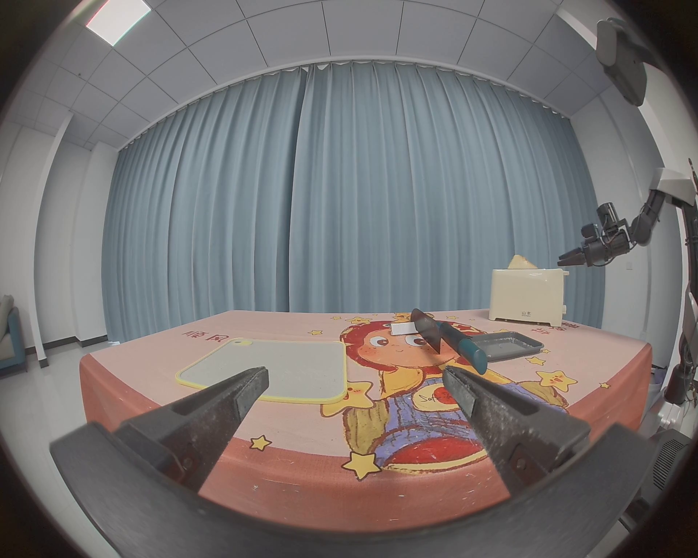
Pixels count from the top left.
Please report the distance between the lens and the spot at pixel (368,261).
Roughly 45.0 in.
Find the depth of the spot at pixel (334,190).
About 46.0 in.
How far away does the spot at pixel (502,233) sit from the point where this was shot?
Approximately 42.5 in.
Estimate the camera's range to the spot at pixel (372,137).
The camera is 44.8 in from the spot at pixel (372,137).
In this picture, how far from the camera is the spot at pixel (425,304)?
I'd estimate 44.6 in.
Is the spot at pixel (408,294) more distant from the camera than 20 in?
Yes.
